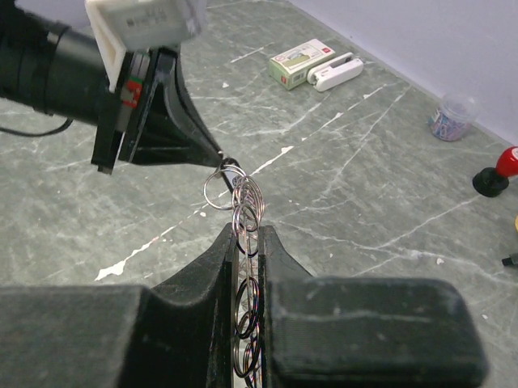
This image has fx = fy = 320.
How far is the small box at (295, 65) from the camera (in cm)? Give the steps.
Real span ≈ 11.7 cm
Endpoints: (274, 77), (329, 47)
Span in the image = √((329 − 274)² + (77 − 47)²) = 63 px
Depth = focal length × real span ÷ span in the image = 320 × 11.7 ÷ 63 = 59.4 cm
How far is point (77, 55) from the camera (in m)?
0.191
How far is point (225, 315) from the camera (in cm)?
9.3
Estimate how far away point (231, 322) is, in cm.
11.0
